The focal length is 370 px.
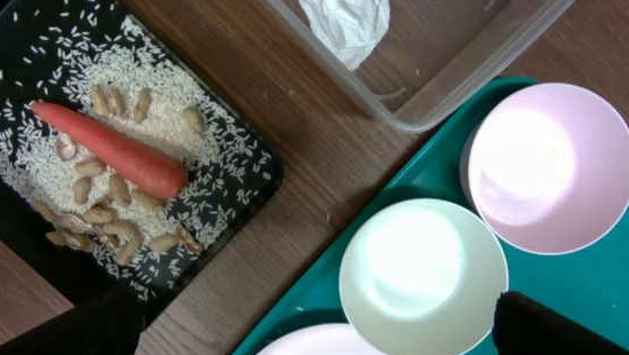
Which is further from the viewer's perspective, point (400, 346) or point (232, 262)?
point (232, 262)

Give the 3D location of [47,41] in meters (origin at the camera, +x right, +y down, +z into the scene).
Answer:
(-0.212, -0.108, 0.294)

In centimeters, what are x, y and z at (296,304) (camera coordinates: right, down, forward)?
(-1.5, 10.4, 30.8)

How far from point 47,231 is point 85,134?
3.41 inches

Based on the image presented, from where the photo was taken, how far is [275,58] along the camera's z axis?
29.7 cm

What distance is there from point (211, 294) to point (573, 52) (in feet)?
1.178

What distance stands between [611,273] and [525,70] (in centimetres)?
18.4

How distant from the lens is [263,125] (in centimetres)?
30.2

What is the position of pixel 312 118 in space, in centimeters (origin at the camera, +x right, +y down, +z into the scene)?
(-0.1, -4.8, 30.1)

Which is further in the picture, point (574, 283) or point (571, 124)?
point (574, 283)

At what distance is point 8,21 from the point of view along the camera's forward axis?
0.293 m

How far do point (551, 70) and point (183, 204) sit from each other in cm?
31.8

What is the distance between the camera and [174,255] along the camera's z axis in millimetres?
307

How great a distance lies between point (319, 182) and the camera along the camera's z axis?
305 mm

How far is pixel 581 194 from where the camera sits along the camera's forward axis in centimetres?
27.7

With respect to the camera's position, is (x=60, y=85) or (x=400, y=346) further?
(x=60, y=85)

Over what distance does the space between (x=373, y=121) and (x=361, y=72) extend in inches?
1.58

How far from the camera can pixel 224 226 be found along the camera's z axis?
0.305m

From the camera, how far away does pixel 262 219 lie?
30.8cm

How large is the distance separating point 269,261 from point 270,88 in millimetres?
142

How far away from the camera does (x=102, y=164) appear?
29.2 cm
